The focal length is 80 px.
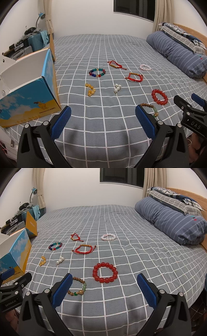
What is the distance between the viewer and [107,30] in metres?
0.990

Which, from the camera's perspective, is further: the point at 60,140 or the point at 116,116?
the point at 116,116

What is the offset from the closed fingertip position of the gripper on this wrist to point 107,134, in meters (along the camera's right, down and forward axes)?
(0.010, 0.072, 0.016)

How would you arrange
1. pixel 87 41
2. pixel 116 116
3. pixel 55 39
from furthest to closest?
pixel 55 39 → pixel 87 41 → pixel 116 116

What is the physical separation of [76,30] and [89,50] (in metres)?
0.752

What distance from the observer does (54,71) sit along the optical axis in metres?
0.270

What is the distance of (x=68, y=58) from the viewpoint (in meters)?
0.450

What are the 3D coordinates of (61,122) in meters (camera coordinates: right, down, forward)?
(-0.048, 0.044, 0.076)

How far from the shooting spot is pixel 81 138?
0.138m

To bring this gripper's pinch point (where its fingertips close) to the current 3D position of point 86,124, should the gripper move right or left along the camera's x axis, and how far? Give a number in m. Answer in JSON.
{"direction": "left", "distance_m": 0.037}

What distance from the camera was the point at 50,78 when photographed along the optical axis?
0.171 metres

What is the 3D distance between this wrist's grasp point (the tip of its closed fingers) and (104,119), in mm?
67

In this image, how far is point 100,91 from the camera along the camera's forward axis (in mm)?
250

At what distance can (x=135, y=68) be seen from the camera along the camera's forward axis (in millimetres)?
369

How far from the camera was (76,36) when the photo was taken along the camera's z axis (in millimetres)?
931

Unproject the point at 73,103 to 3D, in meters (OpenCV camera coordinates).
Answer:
(-0.081, 0.050, 0.206)

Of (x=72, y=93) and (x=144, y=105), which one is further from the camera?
(x=72, y=93)

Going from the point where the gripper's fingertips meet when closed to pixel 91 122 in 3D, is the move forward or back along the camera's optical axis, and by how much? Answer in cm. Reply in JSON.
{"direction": "forward", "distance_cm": 3.9}

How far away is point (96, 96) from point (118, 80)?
0.104 meters

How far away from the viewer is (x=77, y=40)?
82.6 cm

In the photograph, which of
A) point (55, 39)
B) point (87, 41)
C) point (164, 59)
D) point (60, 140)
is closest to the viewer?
point (60, 140)

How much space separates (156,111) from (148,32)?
53.87 inches

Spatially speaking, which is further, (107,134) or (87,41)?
(87,41)

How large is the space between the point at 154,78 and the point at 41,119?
45.0 centimetres

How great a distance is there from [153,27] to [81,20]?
113.5cm

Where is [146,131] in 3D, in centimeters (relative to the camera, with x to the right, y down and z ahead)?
(4.9, 5.2, 6.8)

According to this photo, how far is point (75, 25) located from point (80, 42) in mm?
443
